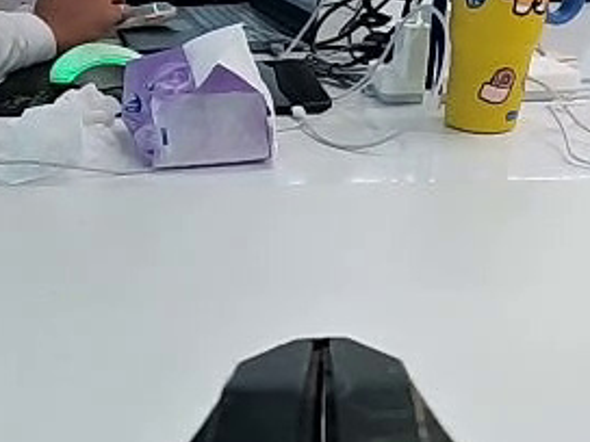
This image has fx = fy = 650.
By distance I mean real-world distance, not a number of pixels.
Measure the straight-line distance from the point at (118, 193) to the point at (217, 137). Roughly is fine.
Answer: Around 0.09 m.
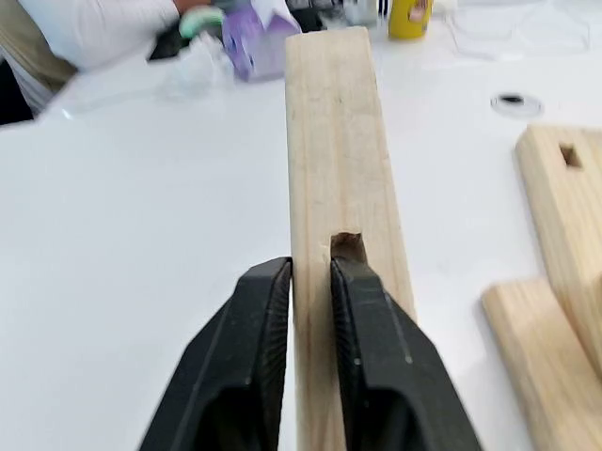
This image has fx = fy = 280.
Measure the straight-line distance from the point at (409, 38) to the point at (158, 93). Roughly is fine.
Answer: Around 0.45 m.
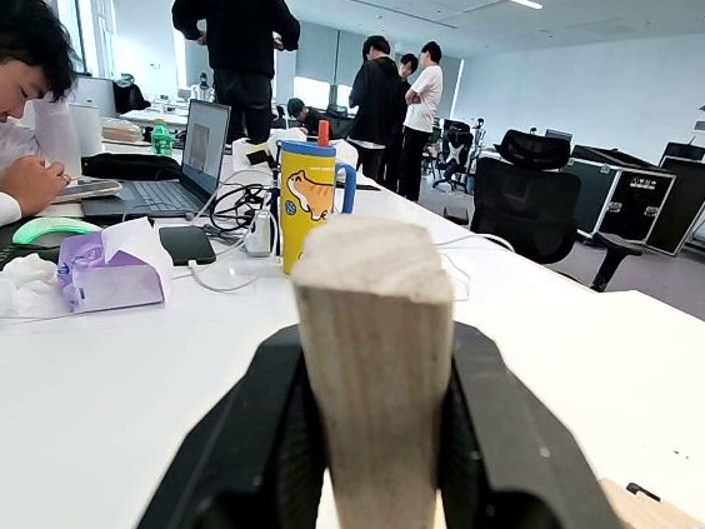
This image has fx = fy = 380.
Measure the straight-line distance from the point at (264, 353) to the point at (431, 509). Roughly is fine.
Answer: Around 0.05 m.
